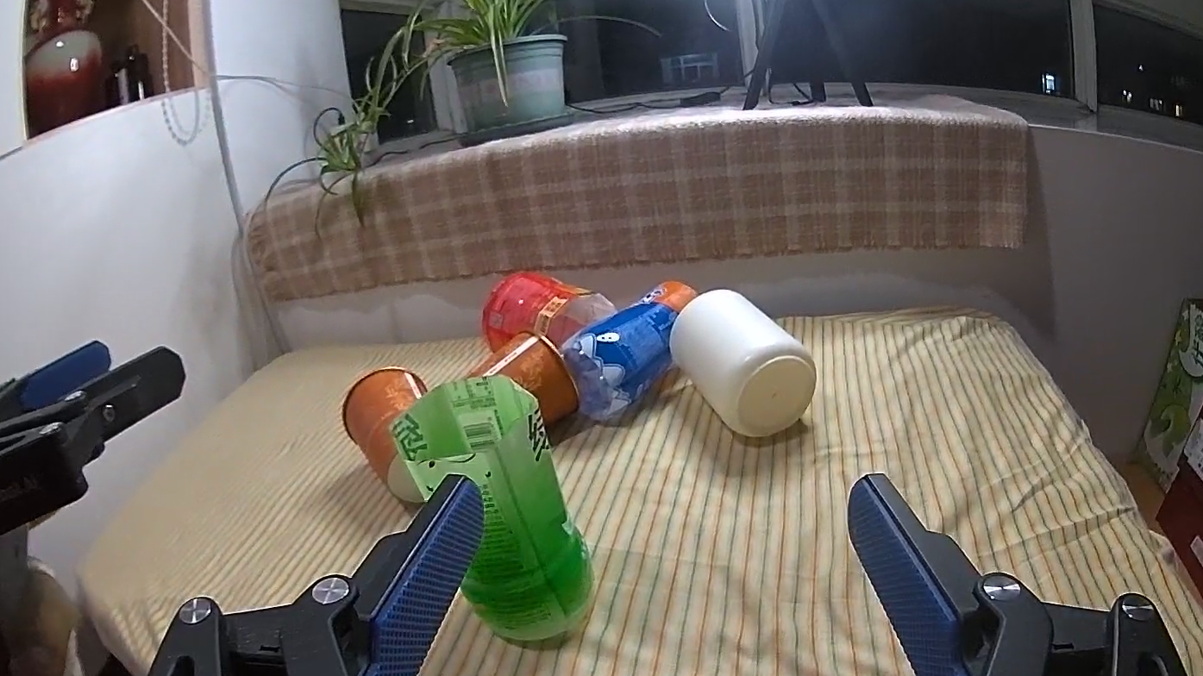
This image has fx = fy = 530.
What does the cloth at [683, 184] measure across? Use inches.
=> About 5.5 inches.
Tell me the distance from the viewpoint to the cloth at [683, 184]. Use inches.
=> About 18.4 inches.
